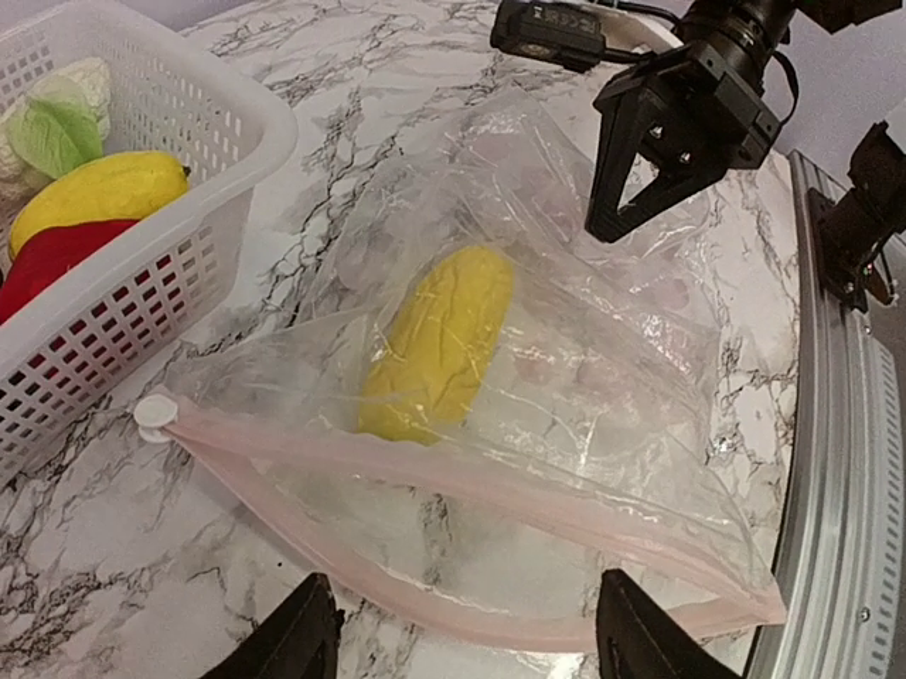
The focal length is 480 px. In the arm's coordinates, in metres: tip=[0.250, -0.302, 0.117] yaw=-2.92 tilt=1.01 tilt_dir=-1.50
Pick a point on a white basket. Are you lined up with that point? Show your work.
White basket: at (143, 289)
Spot straight below the gripper: (411, 606)
Gap right in the image ≈ -0.120 m
Gap up in the image ≈ 0.100 m
Image right, in the arm's axes = (cos(yaw), sin(yaw)) = (cos(-2.92), sin(-2.92)) = (-0.976, -0.220)
Image up, in the arm's axes = (-sin(yaw), cos(yaw)) = (0.220, -0.976)
Move = gap right * image right + gap up * image up = -0.120 * (-0.976, -0.220) + 0.100 * (0.220, -0.976) = (0.139, -0.071) m
Goal = tip + move = (0.250, -0.302) + (0.139, -0.071) = (0.389, -0.373) m
Distance to move = sqrt(0.139^2 + (-0.071)^2) = 0.156 m
Lined up (within 0.02 m)? 0.156 >= 0.02, so no
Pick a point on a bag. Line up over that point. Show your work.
Bag: at (470, 434)
Spot straight below the gripper: (411, 606)
Gap right in the image ≈ 0.027 m
Gap up in the image ≈ 0.082 m
Image right, in the arm's axes = (cos(yaw), sin(yaw)) = (cos(-2.92), sin(-2.92)) = (-0.976, -0.220)
Image up, in the arm's axes = (-sin(yaw), cos(yaw)) = (0.220, -0.976)
Move = gap right * image right + gap up * image up = 0.027 * (-0.976, -0.220) + 0.082 * (0.220, -0.976) = (-0.008, -0.086) m
Goal = tip + move = (0.250, -0.302) + (-0.008, -0.086) = (0.242, -0.388) m
Distance to move = sqrt((-0.008)^2 + (-0.086)^2) = 0.086 m
Lined up to begin with (within 0.02 m)? 0.086 >= 0.02, so no
